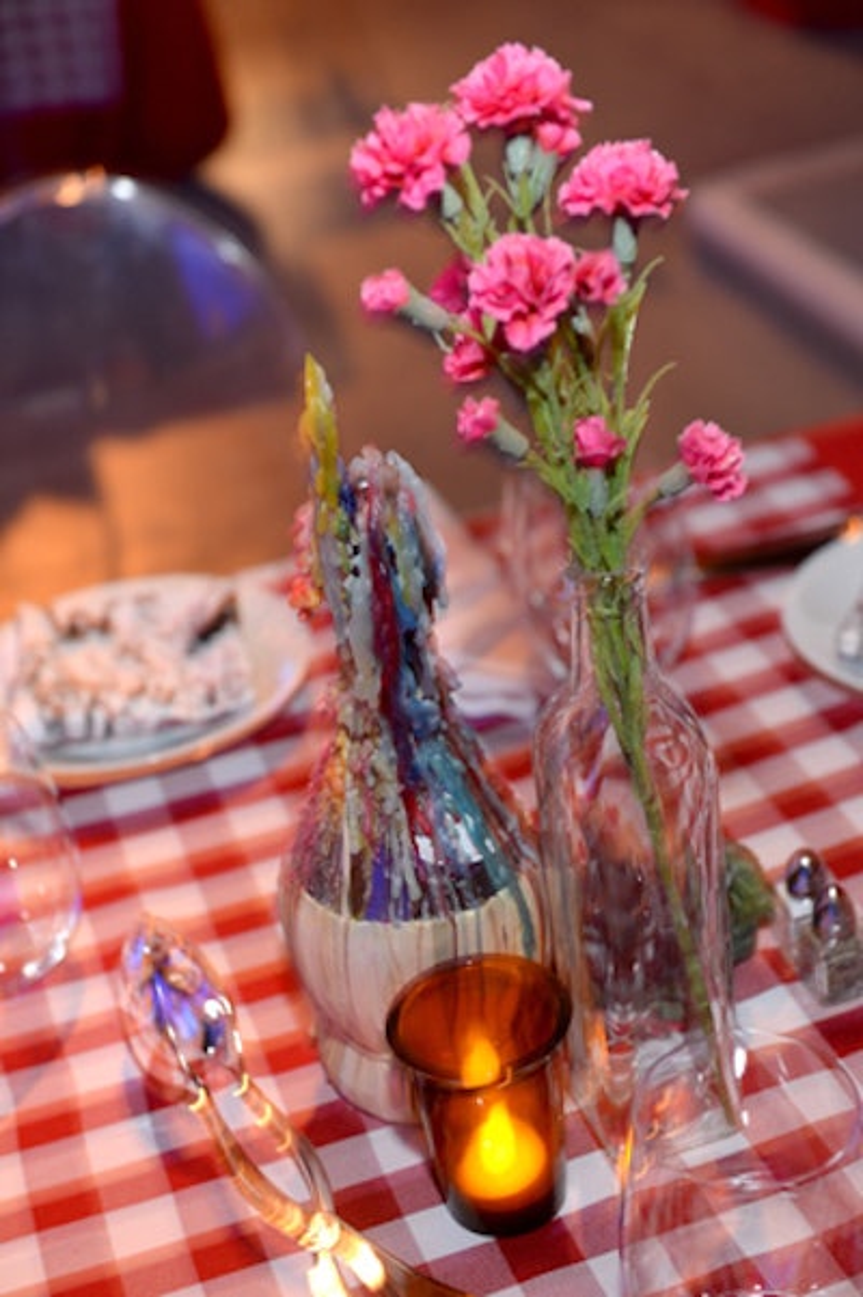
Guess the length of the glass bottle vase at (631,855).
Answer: 0.8 ft
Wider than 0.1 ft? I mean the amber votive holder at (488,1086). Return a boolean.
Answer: True
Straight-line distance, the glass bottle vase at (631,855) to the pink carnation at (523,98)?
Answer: 1.1 ft
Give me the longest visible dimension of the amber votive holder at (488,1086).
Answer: 0.4 ft
